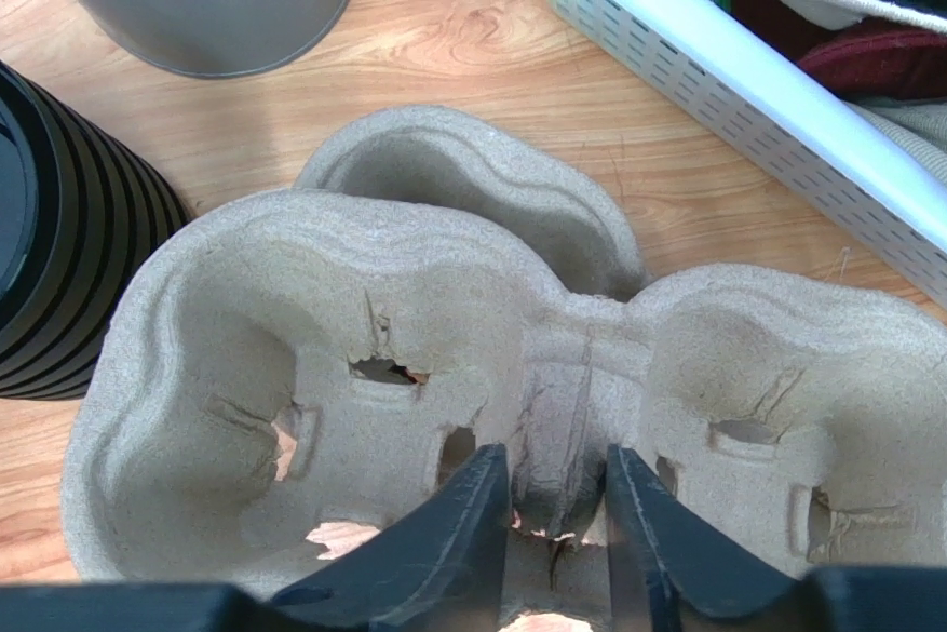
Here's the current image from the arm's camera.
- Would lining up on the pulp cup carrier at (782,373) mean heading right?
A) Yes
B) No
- A
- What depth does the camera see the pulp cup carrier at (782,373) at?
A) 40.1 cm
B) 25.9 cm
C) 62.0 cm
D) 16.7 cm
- D
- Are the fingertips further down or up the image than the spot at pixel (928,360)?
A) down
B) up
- A
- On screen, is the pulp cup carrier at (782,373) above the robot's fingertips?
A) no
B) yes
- B
